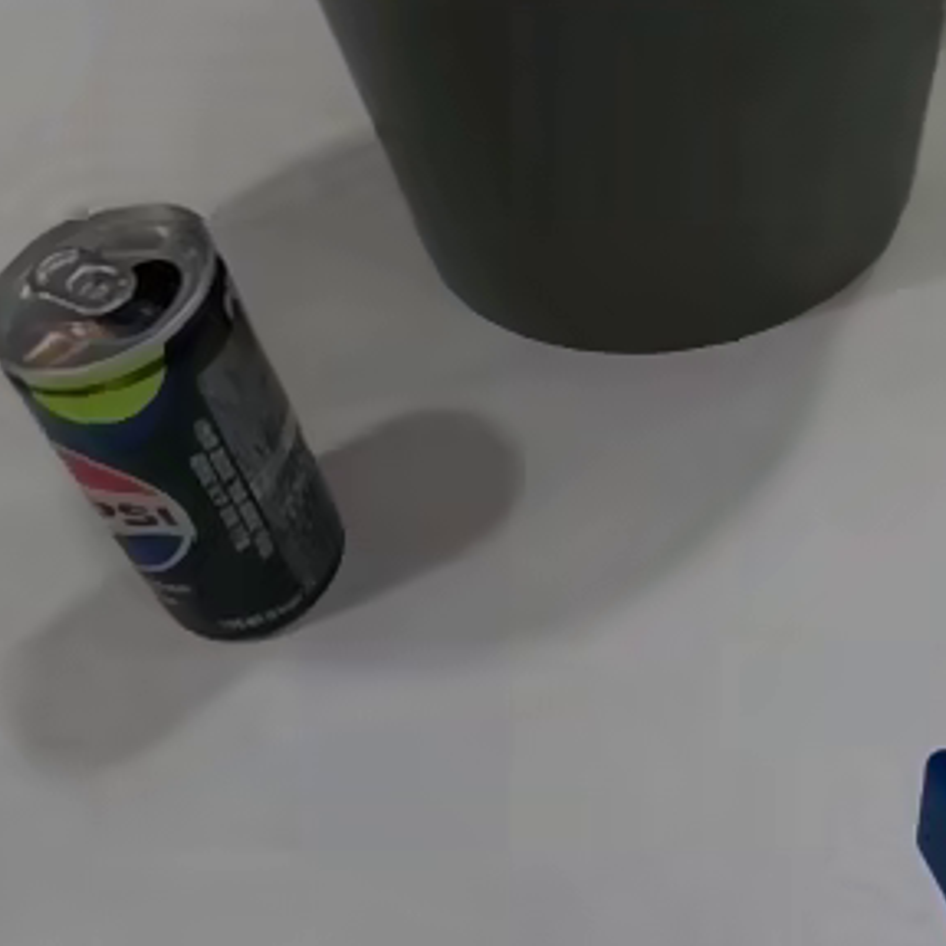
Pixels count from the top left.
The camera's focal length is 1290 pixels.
With the gripper opened to 0.1 m, will the can fit between the fingers?
yes

Estimate the actual length of the can.
The estimate for the length of the can is 0.113 m.

distance camera the can
The can is at a depth of 0.261 m.

